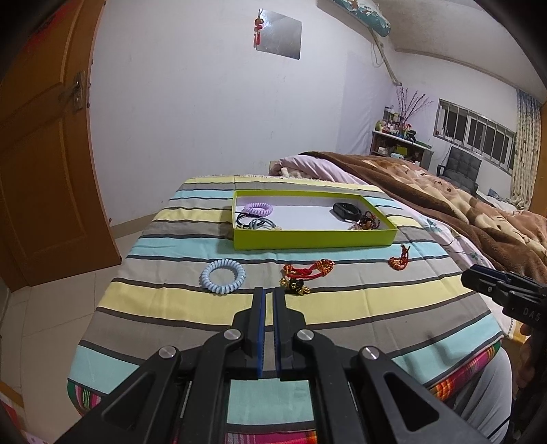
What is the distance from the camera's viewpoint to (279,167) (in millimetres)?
885

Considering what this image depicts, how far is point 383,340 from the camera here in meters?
0.184

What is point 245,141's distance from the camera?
136.7cm

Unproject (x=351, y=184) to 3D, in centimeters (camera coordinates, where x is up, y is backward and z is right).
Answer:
(16.3, -59.1, 24.4)

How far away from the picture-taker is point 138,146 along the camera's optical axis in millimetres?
970

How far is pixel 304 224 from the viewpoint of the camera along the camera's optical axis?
0.373 meters

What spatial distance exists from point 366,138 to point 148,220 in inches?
95.19

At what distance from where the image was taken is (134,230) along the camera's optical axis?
1185 millimetres

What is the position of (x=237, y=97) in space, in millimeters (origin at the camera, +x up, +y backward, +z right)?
(936, -1151, -223)

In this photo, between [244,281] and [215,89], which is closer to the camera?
[244,281]

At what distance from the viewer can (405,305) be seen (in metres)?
0.225

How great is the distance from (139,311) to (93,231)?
925 mm

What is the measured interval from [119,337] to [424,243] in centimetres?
51.6

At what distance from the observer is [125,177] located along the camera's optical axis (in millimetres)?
1014

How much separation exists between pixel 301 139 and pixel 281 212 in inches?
57.92

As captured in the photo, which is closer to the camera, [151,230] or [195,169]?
[151,230]

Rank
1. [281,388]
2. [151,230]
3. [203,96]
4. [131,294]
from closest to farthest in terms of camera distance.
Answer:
[281,388] → [131,294] → [151,230] → [203,96]
